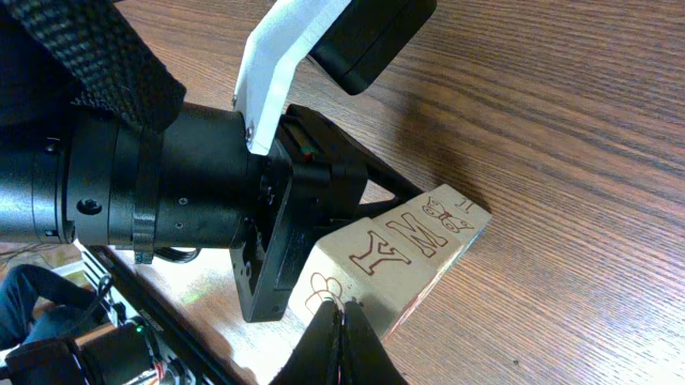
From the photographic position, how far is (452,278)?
0.684 ft

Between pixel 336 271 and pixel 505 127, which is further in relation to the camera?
pixel 505 127

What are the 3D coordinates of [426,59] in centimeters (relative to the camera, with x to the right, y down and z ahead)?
(4.8, -7.3, 19.1)

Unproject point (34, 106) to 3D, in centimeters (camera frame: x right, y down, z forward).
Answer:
(-7.3, -2.0, 8.3)

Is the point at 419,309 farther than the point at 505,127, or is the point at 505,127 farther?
the point at 419,309

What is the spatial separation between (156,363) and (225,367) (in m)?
0.098

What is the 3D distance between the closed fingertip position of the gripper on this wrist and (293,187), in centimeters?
3.9

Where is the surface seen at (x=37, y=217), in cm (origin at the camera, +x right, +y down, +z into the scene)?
(-9.0, 0.8, 10.3)

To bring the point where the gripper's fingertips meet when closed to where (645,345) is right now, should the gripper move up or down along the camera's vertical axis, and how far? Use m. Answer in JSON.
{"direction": "down", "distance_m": 0.037}

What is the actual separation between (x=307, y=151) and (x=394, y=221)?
0.143 feet

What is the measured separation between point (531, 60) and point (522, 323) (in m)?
0.138

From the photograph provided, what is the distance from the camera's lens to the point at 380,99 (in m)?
0.212

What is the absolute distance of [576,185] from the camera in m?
0.163

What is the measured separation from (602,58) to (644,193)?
6.1 cm

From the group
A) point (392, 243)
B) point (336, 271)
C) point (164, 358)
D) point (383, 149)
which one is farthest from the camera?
point (164, 358)

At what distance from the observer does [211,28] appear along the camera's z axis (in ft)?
0.938

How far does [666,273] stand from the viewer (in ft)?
0.492

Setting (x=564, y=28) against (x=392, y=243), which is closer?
(x=392, y=243)

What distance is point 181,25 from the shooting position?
0.308 metres

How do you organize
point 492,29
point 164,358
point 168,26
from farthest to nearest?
point 164,358 > point 168,26 > point 492,29

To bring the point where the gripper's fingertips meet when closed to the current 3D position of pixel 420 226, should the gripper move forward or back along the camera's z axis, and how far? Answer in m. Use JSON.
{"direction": "forward", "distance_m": 0.042}

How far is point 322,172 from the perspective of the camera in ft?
0.355

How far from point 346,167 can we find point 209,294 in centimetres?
31.9

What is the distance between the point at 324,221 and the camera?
0.384 feet

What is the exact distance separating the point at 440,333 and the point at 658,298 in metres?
0.111

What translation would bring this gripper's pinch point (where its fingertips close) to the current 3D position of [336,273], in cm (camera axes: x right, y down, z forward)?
(-0.1, -1.2, 0.2)

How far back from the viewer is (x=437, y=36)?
0.609 feet
